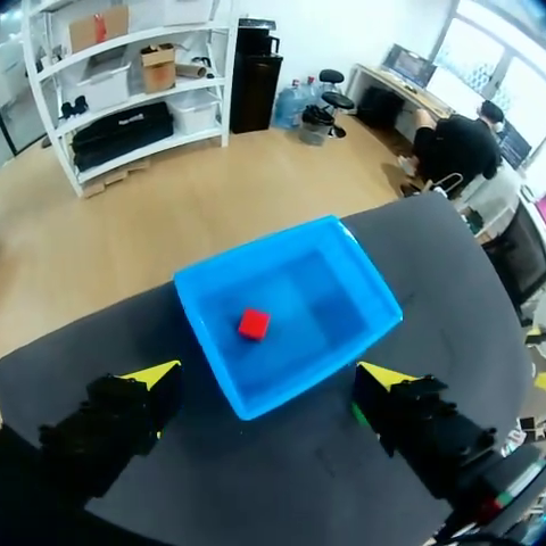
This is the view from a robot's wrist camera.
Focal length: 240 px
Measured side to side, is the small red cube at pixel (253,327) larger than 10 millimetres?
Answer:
yes
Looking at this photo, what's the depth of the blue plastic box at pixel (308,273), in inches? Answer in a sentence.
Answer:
The distance between the lens and the blue plastic box at pixel (308,273) is 13.6 inches.
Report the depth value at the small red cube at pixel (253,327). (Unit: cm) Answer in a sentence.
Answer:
The camera is separated from the small red cube at pixel (253,327) by 26.9 centimetres.
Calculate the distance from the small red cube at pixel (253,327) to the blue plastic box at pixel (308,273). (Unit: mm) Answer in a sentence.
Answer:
Going straight from the small red cube at pixel (253,327) to the blue plastic box at pixel (308,273) covers 124 millimetres.
